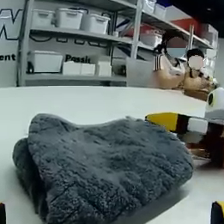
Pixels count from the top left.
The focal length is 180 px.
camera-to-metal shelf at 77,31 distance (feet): 6.5
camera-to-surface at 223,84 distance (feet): 16.9
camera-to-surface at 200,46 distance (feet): 14.4
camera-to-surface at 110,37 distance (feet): 7.5
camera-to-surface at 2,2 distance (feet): 6.0
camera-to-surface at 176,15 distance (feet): 13.1
